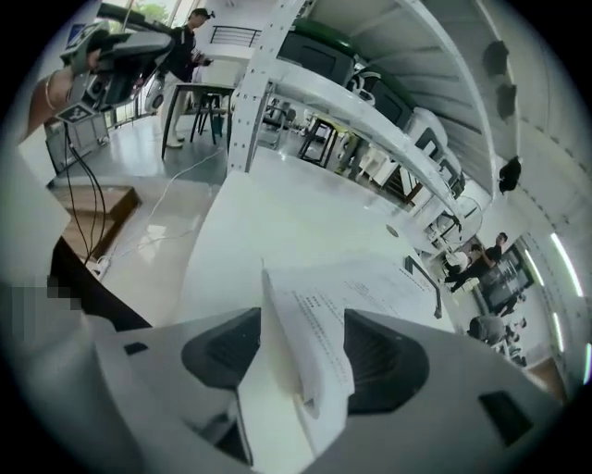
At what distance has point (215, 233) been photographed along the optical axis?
183mm

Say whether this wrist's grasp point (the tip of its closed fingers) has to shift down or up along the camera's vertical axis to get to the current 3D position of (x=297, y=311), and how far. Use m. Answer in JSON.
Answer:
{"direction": "down", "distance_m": 0.027}

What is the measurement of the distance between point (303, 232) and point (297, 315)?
146 mm

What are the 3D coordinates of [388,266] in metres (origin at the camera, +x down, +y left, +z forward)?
(0.056, -0.196, 0.270)

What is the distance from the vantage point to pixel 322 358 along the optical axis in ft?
0.367

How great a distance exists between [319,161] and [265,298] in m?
2.766

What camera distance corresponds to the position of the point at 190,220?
30.33 inches

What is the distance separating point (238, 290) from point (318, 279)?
0.107 metres

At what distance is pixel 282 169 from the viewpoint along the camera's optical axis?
66.8cm

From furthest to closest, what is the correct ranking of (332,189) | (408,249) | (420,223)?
1. (420,223)
2. (332,189)
3. (408,249)

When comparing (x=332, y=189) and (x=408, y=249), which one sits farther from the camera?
(x=332, y=189)

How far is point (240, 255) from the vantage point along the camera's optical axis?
17.7 centimetres

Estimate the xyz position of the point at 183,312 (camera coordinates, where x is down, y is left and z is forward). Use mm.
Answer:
(73, 116, 109)

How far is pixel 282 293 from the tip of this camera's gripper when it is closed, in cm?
5.4

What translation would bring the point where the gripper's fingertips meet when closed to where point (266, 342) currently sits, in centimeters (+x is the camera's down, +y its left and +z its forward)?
(4.8, 2.4, 1.3)

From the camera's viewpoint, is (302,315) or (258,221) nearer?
(302,315)

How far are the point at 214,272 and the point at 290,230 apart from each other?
14.0 centimetres

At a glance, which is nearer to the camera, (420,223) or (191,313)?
(191,313)

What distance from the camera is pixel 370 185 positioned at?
3269 millimetres

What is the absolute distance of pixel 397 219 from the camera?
101.6 centimetres

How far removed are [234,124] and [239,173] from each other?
124mm

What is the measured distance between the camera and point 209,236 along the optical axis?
0.176 m

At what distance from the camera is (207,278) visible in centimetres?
14.2

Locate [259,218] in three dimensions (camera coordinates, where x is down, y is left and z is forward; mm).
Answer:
(-37, 67, 236)

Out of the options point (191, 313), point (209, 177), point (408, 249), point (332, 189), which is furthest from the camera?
point (209, 177)

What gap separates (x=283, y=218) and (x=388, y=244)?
302 millimetres

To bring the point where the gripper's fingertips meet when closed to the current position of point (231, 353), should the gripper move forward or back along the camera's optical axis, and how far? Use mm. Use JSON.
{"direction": "back", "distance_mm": 48}
